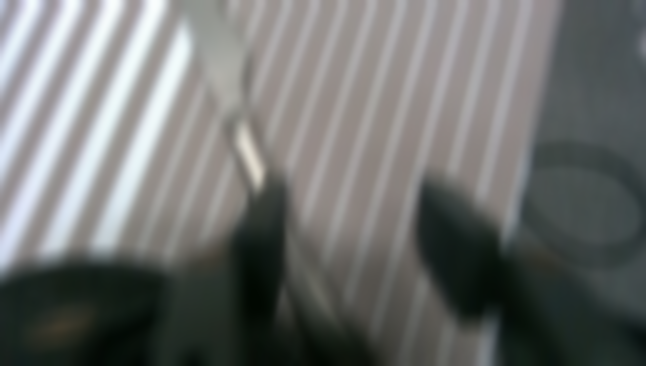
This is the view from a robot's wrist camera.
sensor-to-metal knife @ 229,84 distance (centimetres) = 15
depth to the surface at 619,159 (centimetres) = 76
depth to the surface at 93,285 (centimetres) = 12
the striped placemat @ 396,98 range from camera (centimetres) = 14
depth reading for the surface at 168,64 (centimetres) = 15
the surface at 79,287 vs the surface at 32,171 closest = surface at 79,287
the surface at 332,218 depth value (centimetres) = 13
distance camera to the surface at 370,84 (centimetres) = 14
